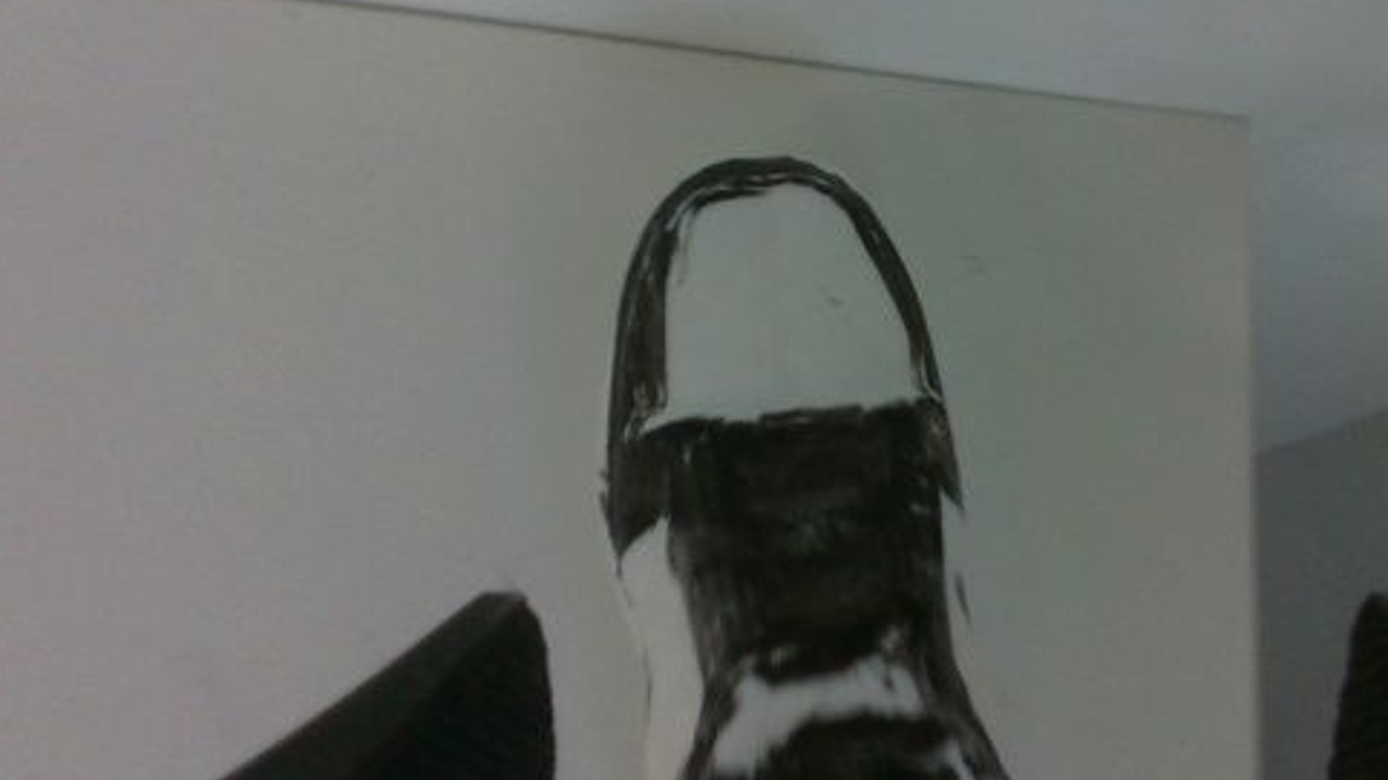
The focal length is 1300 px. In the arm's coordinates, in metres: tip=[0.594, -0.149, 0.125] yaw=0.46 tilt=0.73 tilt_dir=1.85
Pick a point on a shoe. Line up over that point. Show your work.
Shoe: pixel (790, 510)
Going straight down, the gripper lands at: (883, 724)
Error right in the image ≈ -0.010 m
Error up in the image ≈ 0.027 m
Image right, in the arm's axes = (cos(yaw), sin(yaw)) = (cos(0.46), sin(0.46)) = (0.896, 0.444)
Image up, in the arm's axes = (-sin(yaw), cos(yaw)) = (-0.444, 0.896)
Move = error right × image right + error up × image up = -0.010 × (0.896, 0.444) + 0.027 × (-0.444, 0.896) = (-0.021, 0.020) m
Target = tip + move = (0.594, -0.149) + (-0.021, 0.020) = (0.573, -0.129) m
Distance to move = √((-0.021)² + 0.020²) = 0.029 m
Already lined up (within 0.02 m)? 0.029 ≥ 0.02, so no
